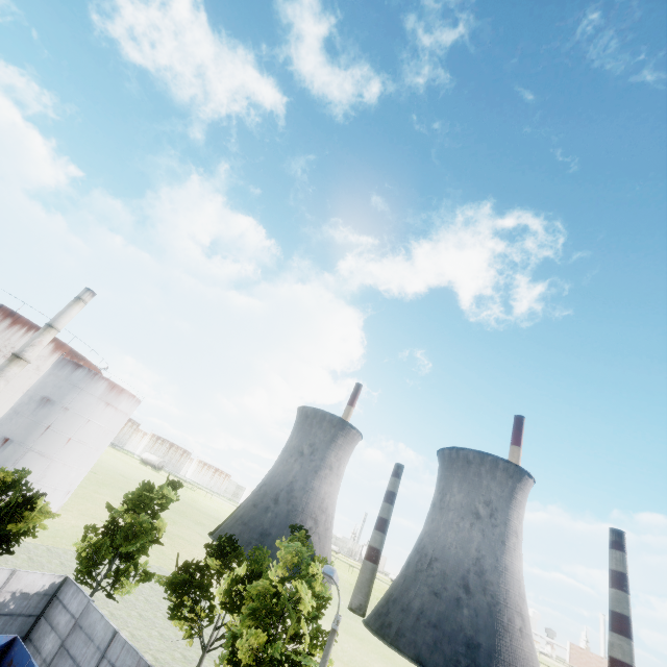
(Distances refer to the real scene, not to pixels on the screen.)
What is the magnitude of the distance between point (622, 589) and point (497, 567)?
25.2m

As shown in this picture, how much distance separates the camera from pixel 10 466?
4047 centimetres

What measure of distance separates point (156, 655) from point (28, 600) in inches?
452

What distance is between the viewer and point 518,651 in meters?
62.3

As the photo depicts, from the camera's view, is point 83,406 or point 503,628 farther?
point 503,628

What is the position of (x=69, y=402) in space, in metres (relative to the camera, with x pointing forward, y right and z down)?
(44.91, -35.57, 9.33)

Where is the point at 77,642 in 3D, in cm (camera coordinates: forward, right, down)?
(1652, -1267, 1530)

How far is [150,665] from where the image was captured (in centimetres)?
1474

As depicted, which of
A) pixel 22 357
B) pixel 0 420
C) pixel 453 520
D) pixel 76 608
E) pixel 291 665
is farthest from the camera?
pixel 453 520

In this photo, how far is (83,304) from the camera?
147 ft

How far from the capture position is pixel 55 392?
4494cm

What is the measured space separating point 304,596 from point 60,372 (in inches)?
1904

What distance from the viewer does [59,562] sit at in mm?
31078

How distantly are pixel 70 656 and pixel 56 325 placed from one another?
3821 centimetres

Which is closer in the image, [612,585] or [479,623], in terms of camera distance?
[479,623]

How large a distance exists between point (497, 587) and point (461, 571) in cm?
727

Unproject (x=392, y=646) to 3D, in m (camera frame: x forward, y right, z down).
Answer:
(63.56, 11.22, 59.69)

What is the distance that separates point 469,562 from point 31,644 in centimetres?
7744

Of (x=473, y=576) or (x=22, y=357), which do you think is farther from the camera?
(x=473, y=576)

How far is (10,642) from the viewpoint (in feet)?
48.9

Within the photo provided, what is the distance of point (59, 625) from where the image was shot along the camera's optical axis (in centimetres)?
1748

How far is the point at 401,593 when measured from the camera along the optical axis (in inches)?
2862

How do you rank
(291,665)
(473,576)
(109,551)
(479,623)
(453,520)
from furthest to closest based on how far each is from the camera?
(453,520)
(473,576)
(479,623)
(109,551)
(291,665)
